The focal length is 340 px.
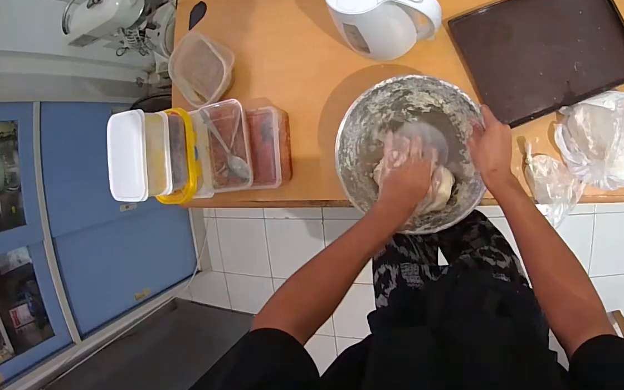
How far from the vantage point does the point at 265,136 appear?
2.293 ft

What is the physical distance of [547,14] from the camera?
1.607ft

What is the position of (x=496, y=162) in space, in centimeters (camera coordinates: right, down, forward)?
(27.0, -4.9, 45.3)

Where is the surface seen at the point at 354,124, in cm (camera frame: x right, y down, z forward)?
(7.4, -12.6, 59.9)

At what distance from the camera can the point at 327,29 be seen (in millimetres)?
666

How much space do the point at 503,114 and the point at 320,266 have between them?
448 mm

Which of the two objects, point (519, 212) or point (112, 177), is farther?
point (112, 177)

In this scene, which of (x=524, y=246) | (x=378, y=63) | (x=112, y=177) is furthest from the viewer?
(x=378, y=63)

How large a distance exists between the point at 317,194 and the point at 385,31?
35.3 cm

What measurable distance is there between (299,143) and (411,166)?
0.266 meters

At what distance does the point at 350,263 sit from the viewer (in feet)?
1.524

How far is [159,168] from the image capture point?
59.0 centimetres

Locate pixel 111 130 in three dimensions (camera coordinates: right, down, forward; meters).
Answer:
(-0.371, -0.113, 0.538)

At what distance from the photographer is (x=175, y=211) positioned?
1552mm

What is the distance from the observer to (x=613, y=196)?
48.8cm

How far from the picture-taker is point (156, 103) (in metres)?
1.215

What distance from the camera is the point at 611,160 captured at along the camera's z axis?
41.1 centimetres

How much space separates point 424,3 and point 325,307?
43.8cm

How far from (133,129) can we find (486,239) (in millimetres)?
889

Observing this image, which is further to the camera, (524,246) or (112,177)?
(112,177)

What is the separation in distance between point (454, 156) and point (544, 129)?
0.189m

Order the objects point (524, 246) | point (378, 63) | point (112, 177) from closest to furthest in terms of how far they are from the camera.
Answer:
point (524, 246)
point (112, 177)
point (378, 63)
